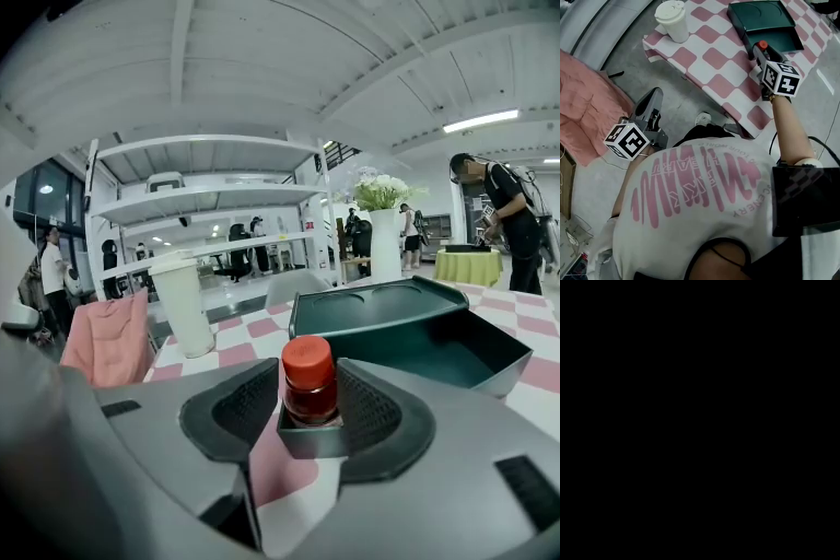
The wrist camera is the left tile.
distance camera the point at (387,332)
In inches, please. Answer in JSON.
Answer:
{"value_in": 6.4}
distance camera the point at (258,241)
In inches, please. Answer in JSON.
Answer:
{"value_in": 51.3}
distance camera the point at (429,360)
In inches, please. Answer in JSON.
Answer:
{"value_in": 6.0}
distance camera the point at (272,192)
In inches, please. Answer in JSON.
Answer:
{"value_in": 53.4}
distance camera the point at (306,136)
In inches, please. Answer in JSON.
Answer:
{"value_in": 74.4}
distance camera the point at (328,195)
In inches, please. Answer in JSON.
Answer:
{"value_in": 58.1}
